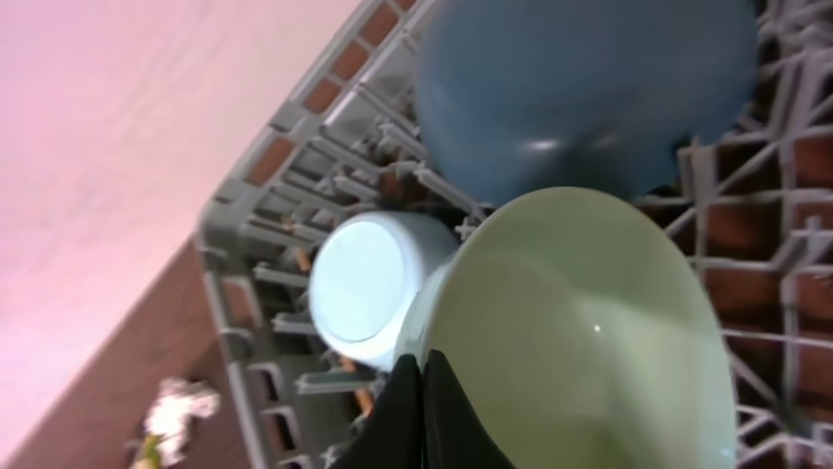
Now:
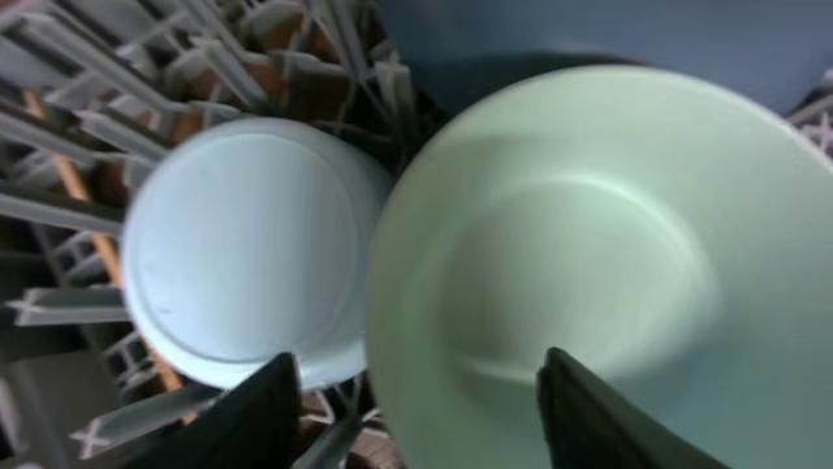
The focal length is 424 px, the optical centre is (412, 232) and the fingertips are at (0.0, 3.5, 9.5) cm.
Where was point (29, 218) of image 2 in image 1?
[286, 282]
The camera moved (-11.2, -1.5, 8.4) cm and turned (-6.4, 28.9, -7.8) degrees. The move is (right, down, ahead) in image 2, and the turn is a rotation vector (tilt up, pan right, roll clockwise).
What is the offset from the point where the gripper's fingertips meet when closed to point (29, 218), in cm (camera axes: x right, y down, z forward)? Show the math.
In image 1: (286, 282)
Lens distortion: too large to triangulate
Depth ~ 17.9 cm
Right of the camera ~ -16.4 cm
Down from the camera ~ -0.6 cm
Offset = (right, down, depth) - fingertips = (-16.4, -0.6, 17.9) - (0.0, 3.5, 9.5) = (-16.4, -4.1, 8.4) cm
Between the fingers? no
